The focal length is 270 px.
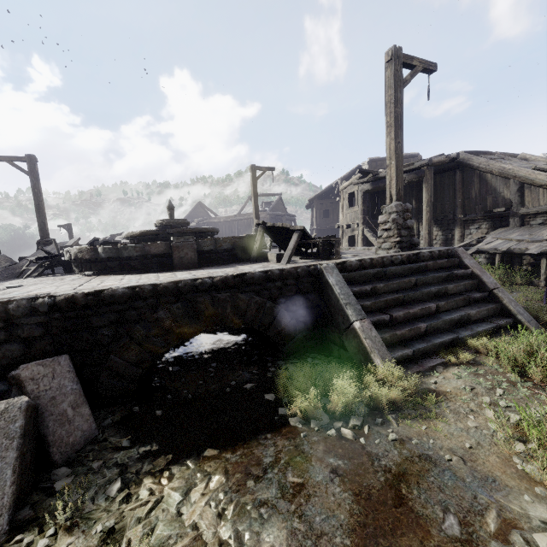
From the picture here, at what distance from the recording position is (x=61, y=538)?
2072 millimetres

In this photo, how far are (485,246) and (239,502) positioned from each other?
1186 centimetres

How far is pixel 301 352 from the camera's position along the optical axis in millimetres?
4988

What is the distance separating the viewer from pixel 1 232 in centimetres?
6009

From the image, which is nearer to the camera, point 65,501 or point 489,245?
point 65,501

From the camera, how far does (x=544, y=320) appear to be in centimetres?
562

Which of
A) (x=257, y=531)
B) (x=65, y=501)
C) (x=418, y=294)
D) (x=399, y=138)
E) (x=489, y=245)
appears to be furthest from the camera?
(x=489, y=245)

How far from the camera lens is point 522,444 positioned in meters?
2.61

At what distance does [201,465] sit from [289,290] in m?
2.81

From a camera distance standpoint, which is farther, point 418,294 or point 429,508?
point 418,294

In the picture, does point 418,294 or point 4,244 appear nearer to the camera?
point 418,294

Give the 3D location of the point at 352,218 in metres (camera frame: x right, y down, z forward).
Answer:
(5.33, -3.72, 18.45)

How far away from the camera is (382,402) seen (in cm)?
327

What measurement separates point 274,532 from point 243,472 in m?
0.62

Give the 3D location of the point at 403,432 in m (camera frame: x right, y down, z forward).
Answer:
(1.39, 1.69, 2.92)

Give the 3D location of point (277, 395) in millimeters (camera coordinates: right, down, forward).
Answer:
(51, 1625, 3648)

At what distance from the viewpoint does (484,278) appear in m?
5.90

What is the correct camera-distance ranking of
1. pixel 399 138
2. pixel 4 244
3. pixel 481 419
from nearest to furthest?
1. pixel 481 419
2. pixel 399 138
3. pixel 4 244

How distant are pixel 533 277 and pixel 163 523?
12.8 meters

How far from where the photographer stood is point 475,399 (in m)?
3.38

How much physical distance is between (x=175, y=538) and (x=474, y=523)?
7.18 feet

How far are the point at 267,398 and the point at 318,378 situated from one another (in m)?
0.74

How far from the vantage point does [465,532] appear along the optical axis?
1926 mm
